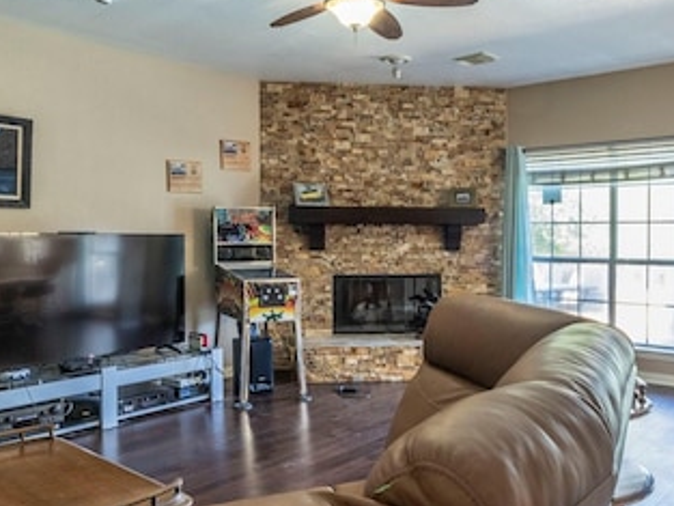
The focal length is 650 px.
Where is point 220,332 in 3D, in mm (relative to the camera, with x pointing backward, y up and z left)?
(-5531, -664, 944)

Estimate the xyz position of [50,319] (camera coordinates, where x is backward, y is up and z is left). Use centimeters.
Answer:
(-418, -41, 173)

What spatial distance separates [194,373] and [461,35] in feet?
9.96

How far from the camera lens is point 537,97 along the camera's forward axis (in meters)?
5.58

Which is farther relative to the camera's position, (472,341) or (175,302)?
(175,302)

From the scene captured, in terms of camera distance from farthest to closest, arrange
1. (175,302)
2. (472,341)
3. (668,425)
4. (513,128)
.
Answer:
(513,128) > (175,302) > (668,425) > (472,341)

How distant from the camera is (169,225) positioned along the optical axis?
5231 mm

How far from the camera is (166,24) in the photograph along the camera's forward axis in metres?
4.32

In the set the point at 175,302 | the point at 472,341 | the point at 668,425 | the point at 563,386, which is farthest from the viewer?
the point at 175,302

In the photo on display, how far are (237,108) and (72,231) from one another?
172cm

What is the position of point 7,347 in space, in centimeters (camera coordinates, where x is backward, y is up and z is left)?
(-402, -55, 190)

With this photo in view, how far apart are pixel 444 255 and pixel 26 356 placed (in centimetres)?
335

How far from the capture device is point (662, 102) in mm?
4853

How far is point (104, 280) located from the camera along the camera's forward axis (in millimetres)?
4420

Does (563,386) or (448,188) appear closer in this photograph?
(563,386)

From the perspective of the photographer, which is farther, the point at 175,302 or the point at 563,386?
the point at 175,302

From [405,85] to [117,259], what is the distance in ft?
9.35

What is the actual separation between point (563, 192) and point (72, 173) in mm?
3928

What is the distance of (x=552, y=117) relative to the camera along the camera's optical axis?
5.48 metres

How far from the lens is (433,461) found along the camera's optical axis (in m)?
0.72

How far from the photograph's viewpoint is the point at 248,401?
15.7 ft

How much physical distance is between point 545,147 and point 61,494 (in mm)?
4669

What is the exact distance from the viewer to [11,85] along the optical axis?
4.37 m
